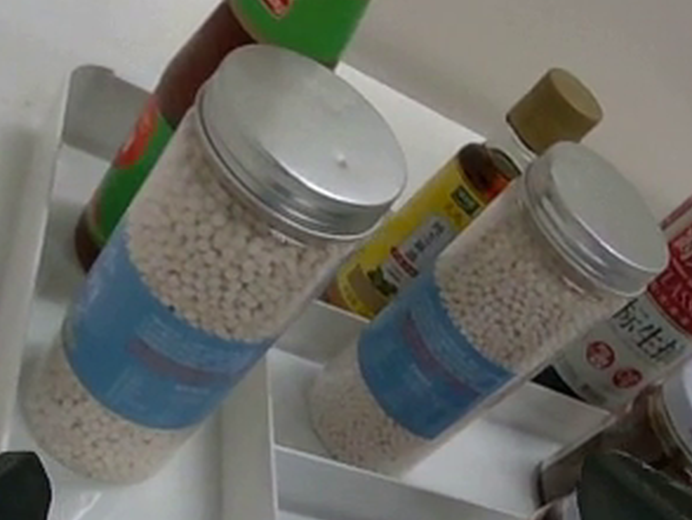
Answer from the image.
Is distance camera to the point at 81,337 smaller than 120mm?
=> Nope
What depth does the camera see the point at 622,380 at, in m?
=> Its depth is about 0.460m.
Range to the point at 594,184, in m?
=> 0.321m from the camera.
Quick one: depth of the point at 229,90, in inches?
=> 9.2in or so.
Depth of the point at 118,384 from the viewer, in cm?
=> Looks like 27.6cm.
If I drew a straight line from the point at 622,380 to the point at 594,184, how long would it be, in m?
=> Just about 0.172m.
